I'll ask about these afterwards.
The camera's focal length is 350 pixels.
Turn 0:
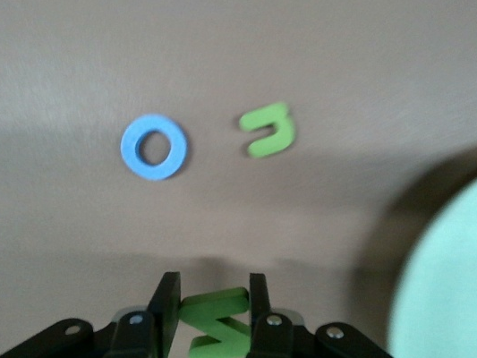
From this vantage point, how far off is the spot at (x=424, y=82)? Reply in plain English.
I'd estimate 177 millimetres.
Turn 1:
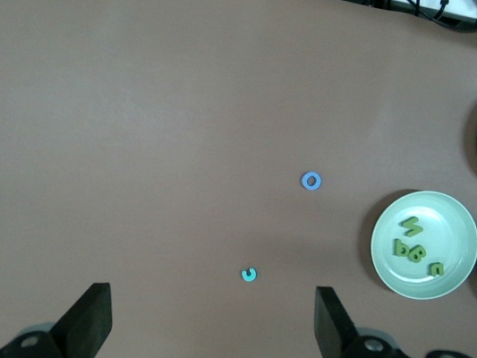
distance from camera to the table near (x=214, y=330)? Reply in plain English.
Somewhere near 648 millimetres.
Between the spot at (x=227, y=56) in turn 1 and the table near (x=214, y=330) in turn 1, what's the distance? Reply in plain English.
It's about 502 millimetres.
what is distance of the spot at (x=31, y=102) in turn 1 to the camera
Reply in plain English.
Looks like 606 millimetres.
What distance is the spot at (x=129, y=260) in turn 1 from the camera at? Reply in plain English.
Approximately 632 millimetres.
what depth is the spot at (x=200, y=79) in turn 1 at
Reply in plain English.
Estimated at 616 millimetres.
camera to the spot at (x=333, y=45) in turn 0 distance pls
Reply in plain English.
That's 174 millimetres.
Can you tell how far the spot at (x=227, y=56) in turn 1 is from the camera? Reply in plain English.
I'd say 615 millimetres.
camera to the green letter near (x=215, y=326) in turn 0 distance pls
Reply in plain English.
Roughly 157 millimetres from the viewpoint.
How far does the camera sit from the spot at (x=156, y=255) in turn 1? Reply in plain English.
Roughly 634 millimetres.
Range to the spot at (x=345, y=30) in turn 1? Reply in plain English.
Estimated at 620 millimetres.
